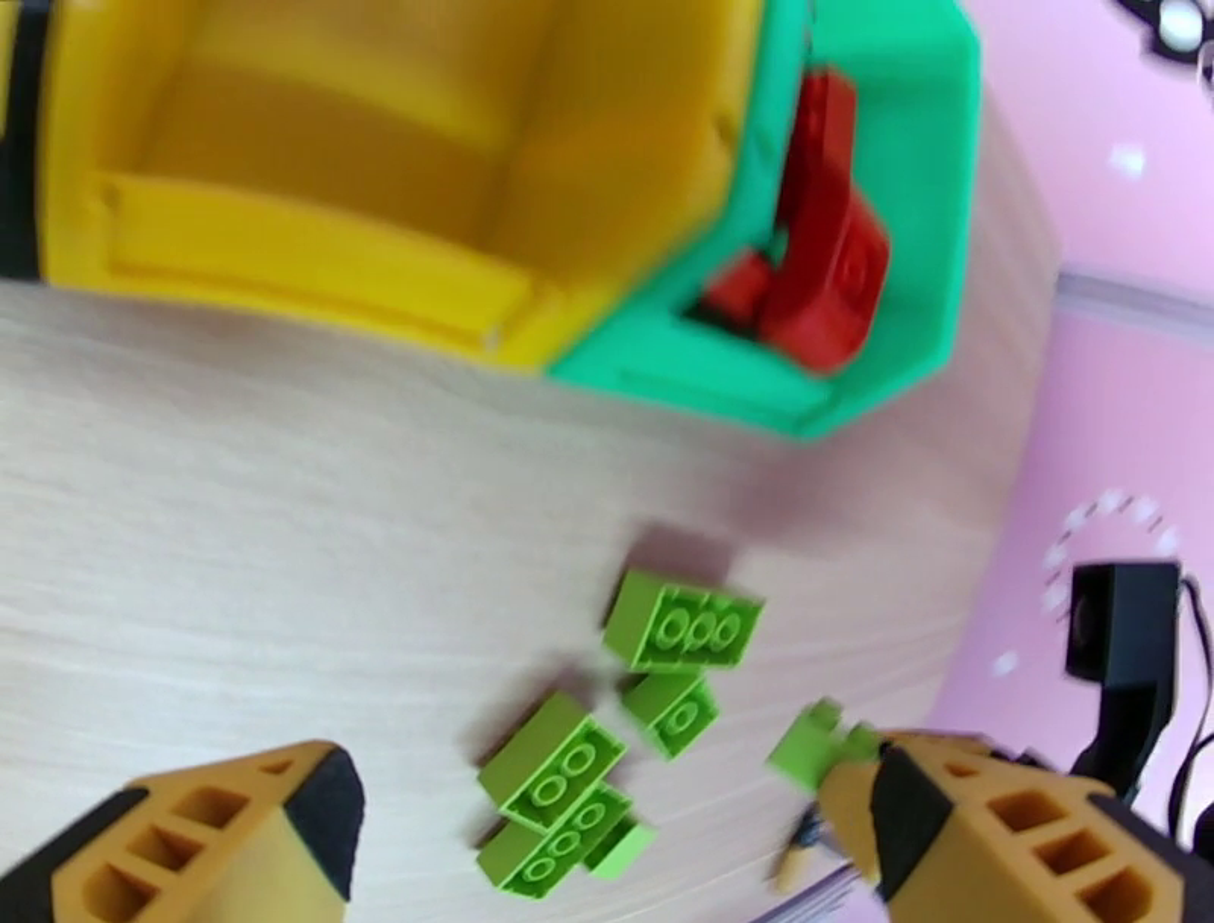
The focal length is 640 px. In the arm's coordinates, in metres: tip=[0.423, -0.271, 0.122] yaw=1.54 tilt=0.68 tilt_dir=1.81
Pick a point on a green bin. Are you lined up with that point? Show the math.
Green bin: at (896, 226)
Going straight down, the gripper lands at: (380, 551)
Error right in the image ≈ 0.165 m
Error up in the image ≈ 0.097 m
Image right, in the arm's axes = (cos(yaw), sin(yaw)) = (cos(1.54), sin(1.54)) = (0.031, 1.000)
Image up, in the arm's axes = (-sin(yaw), cos(yaw)) = (-1.000, 0.031)
Move = error right × image right + error up × image up = 0.165 × (0.031, 1.000) + 0.097 × (-1.000, 0.031) = (-0.092, 0.168) m
Goal = tip + move = (0.423, -0.271) + (-0.092, 0.168) = (0.331, -0.103) m
Length of the move = √((-0.092)² + 0.168²) = 0.192 m
Lined up (within 0.02 m)? 0.192 ≥ 0.02, so no
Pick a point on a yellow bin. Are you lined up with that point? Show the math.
Yellow bin: at (381, 166)
Going straight down, the gripper lands at: (380, 551)
Error right in the image ≈ 0.005 m
Error up in the image ≈ 0.105 m
Image right, in the arm's axes = (cos(yaw), sin(yaw)) = (cos(1.54), sin(1.54)) = (0.031, 1.000)
Image up, in the arm's axes = (-sin(yaw), cos(yaw)) = (-1.000, 0.031)
Move = error right × image right + error up × image up = 0.005 × (0.031, 1.000) + 0.105 × (-1.000, 0.031) = (-0.105, 0.008) m
Goal = tip + move = (0.423, -0.271) + (-0.105, 0.008) = (0.318, -0.263) m
Length of the move = √((-0.105)² + 0.008²) = 0.105 m
Lined up (within 0.02 m)? 0.105 ≥ 0.02, so no
